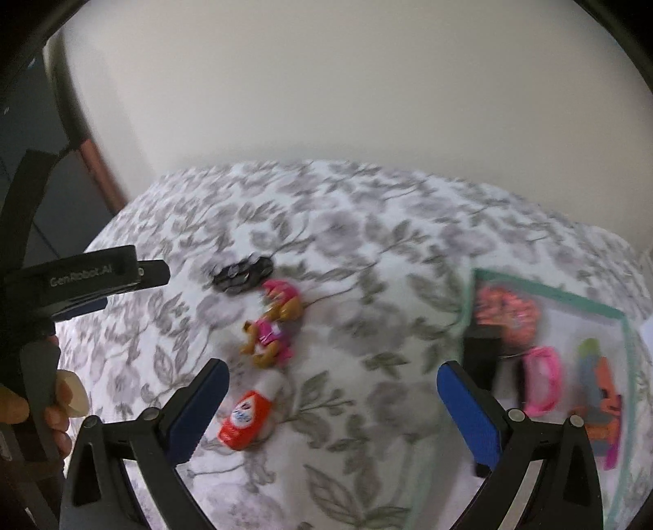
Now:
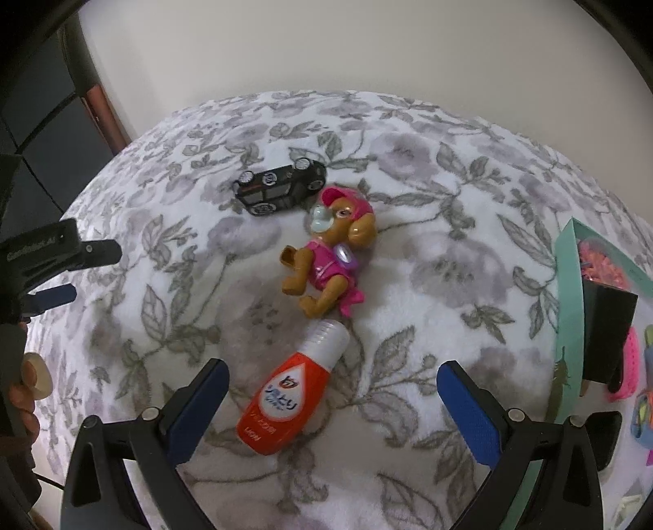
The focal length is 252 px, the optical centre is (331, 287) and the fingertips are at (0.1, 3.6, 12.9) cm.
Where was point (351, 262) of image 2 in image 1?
[281, 332]
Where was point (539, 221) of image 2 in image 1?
[452, 271]
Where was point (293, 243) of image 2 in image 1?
[252, 316]
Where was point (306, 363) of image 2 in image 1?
[256, 395]
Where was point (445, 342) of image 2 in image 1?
[350, 380]
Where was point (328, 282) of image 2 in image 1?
[268, 346]
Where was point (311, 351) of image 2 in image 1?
[260, 388]
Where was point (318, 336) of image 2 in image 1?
[264, 379]
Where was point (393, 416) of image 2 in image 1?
[313, 428]
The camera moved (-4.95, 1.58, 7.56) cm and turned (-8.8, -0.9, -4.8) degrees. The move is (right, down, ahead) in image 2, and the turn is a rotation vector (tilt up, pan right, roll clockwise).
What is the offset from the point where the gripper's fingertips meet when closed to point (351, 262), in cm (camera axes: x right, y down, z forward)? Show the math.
Match in image 1: (281, 332)
Lens distortion: small
With the camera's turn undone = (281, 332) rotated by (8.8, 0.9, 4.8) degrees = (284, 289)
Shift in x = 284 − 351 = -67 px
Pixels from centre = 284 − 331 = -47 px
Depth = (focal length × move right − pixels from centre × move ahead) / shift = (252 × (-4.95) − (-47) × 7.56) / (-67) = (-1247.4 − (-355.32)) / (-67) = -892.08 / (-67) = 13.3 cm
Right of the camera = (x − centre x) × depth / focal length = (351 − 331) × 13.3 / 252 = 1.1 cm
Down from the camera = (y − centre y) × depth / focal length = (262 − 287) × 13.3 / 252 = -1.3 cm
From the fingertips = (right, down, depth) − fingertips = (1.1, -1.3, 13.3) − (0.1, 3.6, 12.9) = (1.0, -4.9, 0.4) cm
Would the fingertips close on that exact spot? no
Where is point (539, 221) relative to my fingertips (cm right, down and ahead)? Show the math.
Match in image 1: (452, 271)
Lens distortion: too large to triangulate
Depth by eye ≈ 15.7 cm
Right of the camera ≈ 18.1 cm
Down from the camera ≈ -5.7 cm
From the fingertips = (right, down, depth) − fingertips = (18.1, -5.7, 15.7) − (0.1, 3.6, 12.9) = (18.0, -9.3, 2.8) cm
Would the fingertips close on that exact spot? no
